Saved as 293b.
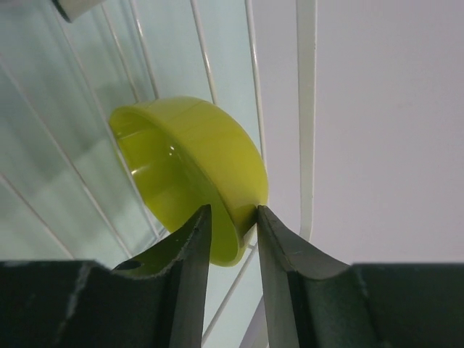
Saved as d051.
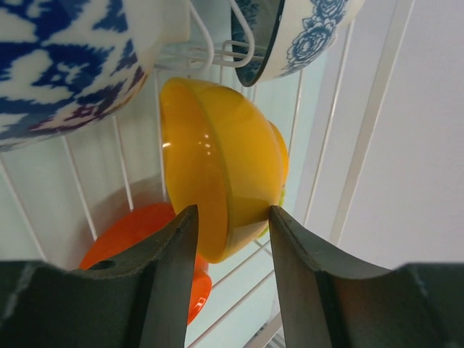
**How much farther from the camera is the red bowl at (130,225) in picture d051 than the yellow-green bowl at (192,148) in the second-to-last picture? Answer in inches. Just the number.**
3.1

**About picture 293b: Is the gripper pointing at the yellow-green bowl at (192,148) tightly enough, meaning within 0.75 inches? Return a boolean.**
False

